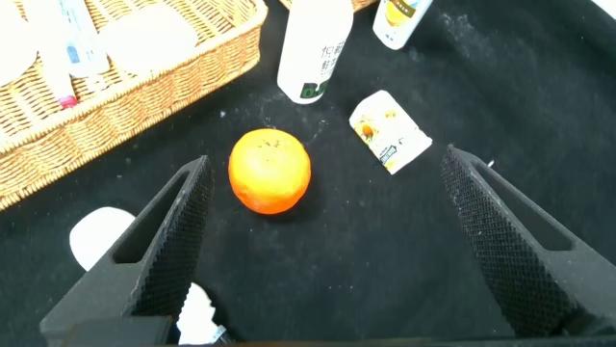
Depth reading at pixel (460, 101)?
A: 90.2cm
B: 41.1cm
C: 18.7cm
-> B: 41.1cm
Estimate the distance between the camera and pixel (451, 236).
A: 32.9cm
B: 60.8cm
-> A: 32.9cm
So how far away from us is pixel (514, 39) in this picture?
A: 48.9cm
B: 24.2cm
C: 98.7cm
D: 199.2cm
-> A: 48.9cm
Does the gap between the lens and pixel (374, 77) exceed 20cm?
A: No
B: Yes
-> B: Yes
Give the depth of pixel (222, 71) relative to the camera.
A: 72.1cm
B: 33.4cm
-> B: 33.4cm
Give me the range from the camera to pixel (265, 214).
A: 7.7cm
B: 19.0cm
C: 30.0cm
D: 12.1cm
-> C: 30.0cm
